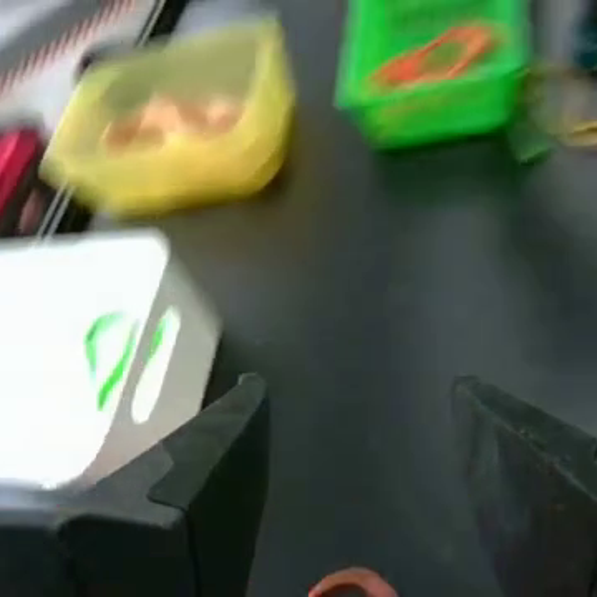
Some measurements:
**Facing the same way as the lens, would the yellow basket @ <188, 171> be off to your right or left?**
left

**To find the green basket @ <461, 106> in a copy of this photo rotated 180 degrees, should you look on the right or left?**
left

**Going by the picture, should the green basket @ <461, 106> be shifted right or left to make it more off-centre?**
right

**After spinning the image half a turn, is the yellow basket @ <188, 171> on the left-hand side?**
no

